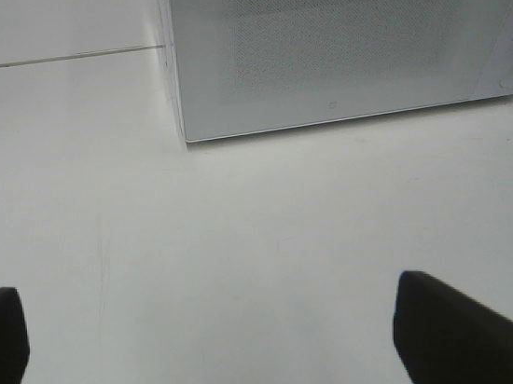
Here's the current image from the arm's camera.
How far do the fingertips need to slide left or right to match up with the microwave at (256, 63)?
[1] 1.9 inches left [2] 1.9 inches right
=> [2] 1.9 inches right
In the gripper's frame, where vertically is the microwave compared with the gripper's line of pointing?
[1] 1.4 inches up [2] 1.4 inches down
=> [1] 1.4 inches up
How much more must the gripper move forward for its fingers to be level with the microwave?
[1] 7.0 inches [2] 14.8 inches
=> [2] 14.8 inches
